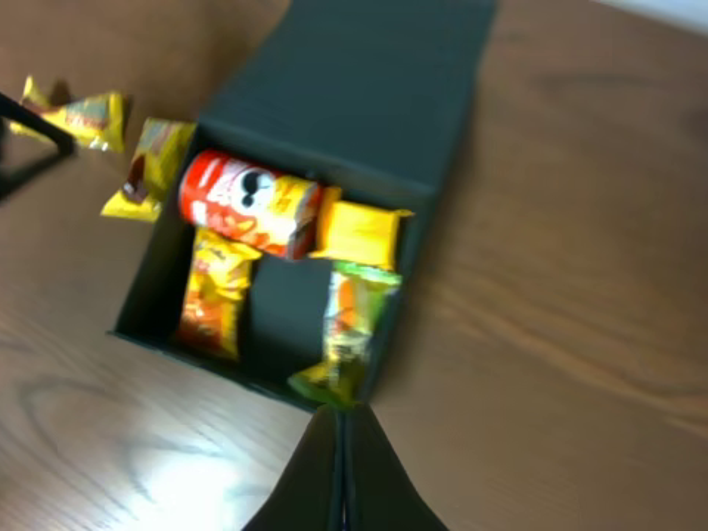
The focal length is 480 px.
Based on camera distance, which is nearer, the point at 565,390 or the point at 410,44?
the point at 565,390

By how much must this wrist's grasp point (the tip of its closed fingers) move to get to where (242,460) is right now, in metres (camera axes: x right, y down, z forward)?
(-0.093, 0.135, 0.316)

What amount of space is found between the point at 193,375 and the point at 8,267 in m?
0.219

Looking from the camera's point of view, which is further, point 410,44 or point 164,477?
point 410,44

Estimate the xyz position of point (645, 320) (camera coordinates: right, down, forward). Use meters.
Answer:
(0.247, 0.047, 0.413)

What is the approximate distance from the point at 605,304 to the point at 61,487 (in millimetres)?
505

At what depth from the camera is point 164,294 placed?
1.353 ft

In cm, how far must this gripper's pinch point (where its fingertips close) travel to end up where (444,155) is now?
31.8

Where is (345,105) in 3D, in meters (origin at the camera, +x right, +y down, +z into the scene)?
(-0.007, -0.136, 0.405)

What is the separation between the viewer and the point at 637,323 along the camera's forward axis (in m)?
0.413

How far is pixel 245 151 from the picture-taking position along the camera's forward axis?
0.389 metres

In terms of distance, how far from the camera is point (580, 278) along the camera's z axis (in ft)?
1.386

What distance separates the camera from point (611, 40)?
1.508 ft

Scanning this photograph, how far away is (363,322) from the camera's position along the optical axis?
394 millimetres

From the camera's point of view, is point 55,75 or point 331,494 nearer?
point 331,494

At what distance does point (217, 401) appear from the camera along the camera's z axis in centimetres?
42.1

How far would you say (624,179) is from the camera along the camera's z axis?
0.436 metres

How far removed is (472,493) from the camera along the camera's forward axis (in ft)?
1.301

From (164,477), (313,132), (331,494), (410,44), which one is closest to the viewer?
(331,494)

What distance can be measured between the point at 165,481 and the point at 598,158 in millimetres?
481

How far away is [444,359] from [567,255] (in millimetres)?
141

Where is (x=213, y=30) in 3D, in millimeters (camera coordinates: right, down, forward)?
(-145, -243, 485)

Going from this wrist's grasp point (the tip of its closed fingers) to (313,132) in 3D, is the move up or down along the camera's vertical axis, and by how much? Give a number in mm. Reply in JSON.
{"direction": "up", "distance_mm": 141}

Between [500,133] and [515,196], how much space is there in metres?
0.063

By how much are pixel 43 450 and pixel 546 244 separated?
0.489m

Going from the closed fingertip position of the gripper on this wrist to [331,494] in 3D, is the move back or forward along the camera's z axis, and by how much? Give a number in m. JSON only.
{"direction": "back", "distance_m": 0.033}

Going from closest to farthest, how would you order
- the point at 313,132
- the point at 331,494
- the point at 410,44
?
the point at 331,494 → the point at 313,132 → the point at 410,44
